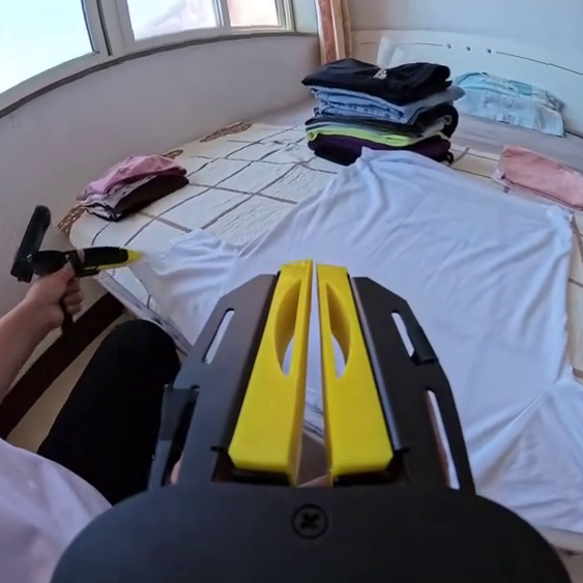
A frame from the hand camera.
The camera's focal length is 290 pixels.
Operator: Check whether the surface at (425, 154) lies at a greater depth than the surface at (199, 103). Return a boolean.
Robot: false
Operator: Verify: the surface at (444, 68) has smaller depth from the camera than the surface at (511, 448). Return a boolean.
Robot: false
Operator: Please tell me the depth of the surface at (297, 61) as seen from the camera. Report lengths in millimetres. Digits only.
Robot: 1523
